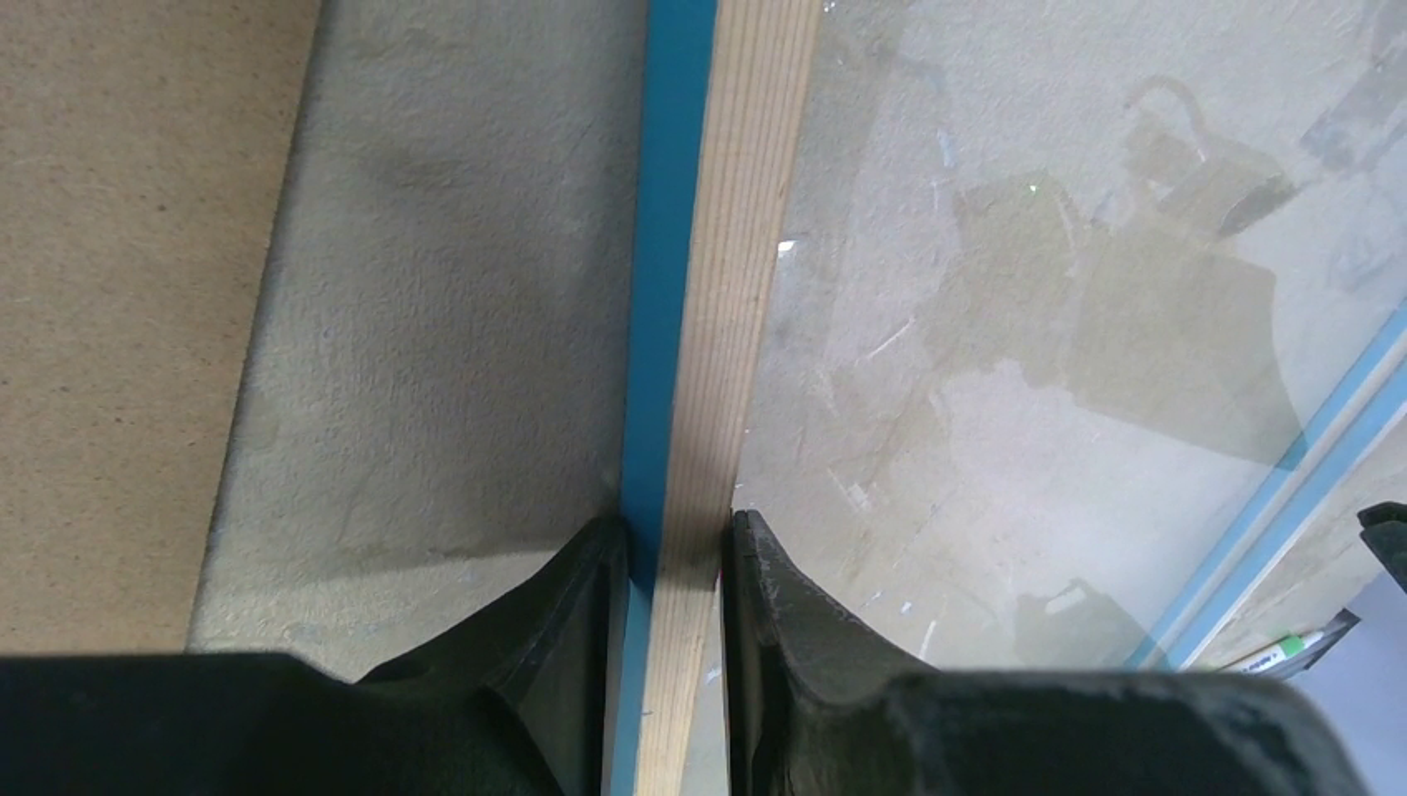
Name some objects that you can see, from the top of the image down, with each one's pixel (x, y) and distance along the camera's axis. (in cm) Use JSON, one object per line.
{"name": "light blue strip", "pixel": [679, 32], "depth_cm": 9.3}
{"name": "brown cardboard sheet", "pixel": [145, 143], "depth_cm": 7.7}
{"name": "light blue strip", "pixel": [1344, 392], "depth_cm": 30.1}

